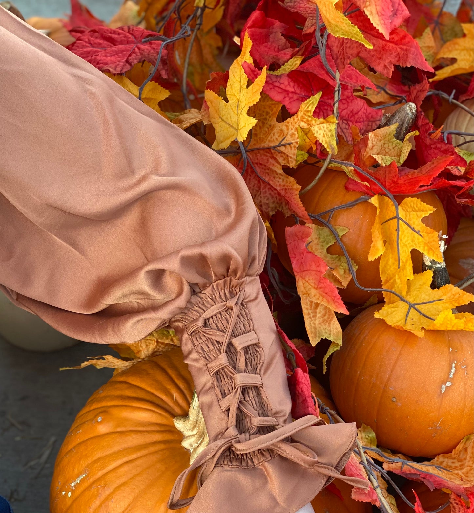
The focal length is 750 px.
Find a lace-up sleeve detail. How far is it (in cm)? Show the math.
Location: (233, 368)
Edge pixels: (217, 293), (257, 463)
Apparent size = sqrt((257 - 217)^2 + (463 - 293)^2) = 175 px
Real size: about 12.1 cm
Depth = focal length * real size / apparent size = 750 * 12.1 / 175 = 51.9 cm
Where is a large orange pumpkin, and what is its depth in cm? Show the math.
Location: (352, 220)
Edge pixels: (278, 211), (421, 256)
Apparent size = sqrt((421 - 278)^2 + (256 - 211)^2) = 150 px
Real size: about 13.1 cm
Depth = focal length * real size / apparent size = 750 * 13.1 / 150 = 65.5 cm
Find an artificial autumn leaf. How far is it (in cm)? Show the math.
Location: (314, 290)
Edge pixels: (295, 224), (325, 370)
Apparent size = sqrt((325 - 295)^2 + (370 - 224)^2) = 149 px
Real size: about 11.9 cm
Depth = focal length * real size / apparent size = 750 * 11.9 / 149 = 59.9 cm
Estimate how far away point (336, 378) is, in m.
0.669
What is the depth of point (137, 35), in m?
0.673
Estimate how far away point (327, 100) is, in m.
0.623
